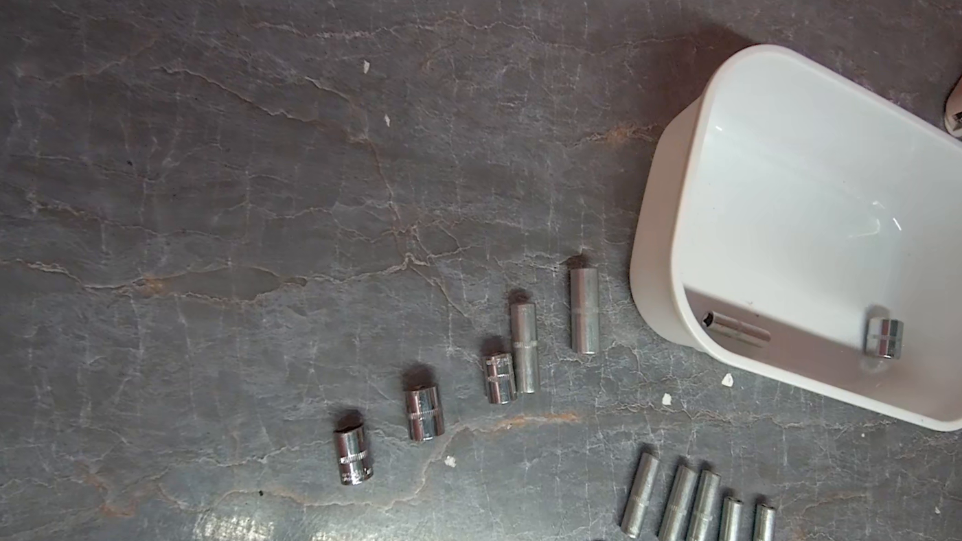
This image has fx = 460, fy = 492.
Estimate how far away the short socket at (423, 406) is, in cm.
23.0
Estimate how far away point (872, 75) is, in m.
0.353
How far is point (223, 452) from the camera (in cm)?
23.2
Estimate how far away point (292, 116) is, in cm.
24.5
